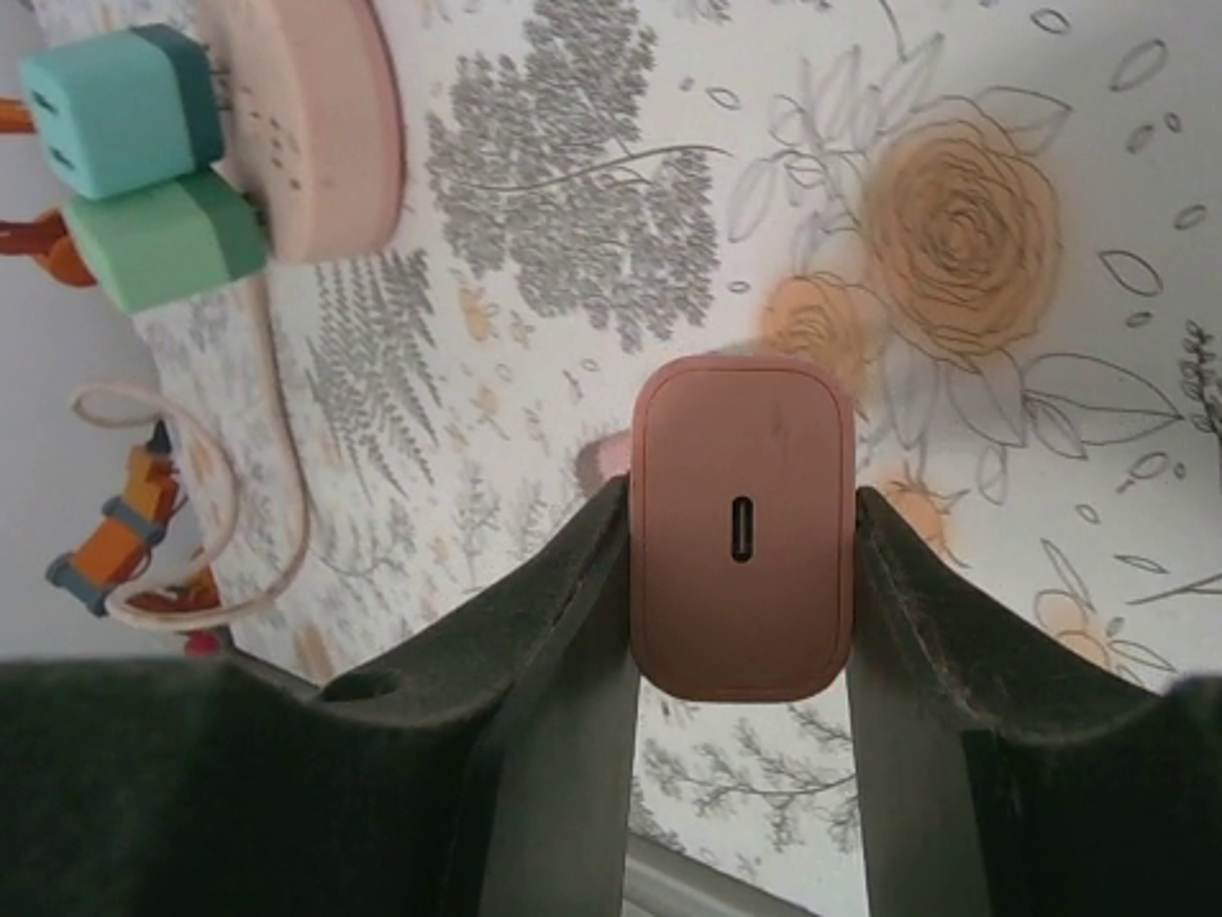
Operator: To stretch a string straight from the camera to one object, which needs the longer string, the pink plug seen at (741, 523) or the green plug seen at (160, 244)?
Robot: The green plug.
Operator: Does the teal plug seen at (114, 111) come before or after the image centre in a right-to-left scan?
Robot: After.
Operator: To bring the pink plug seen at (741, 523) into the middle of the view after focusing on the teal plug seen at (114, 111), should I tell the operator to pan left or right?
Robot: Right.
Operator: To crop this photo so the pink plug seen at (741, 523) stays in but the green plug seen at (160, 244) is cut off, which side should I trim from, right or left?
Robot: Left.
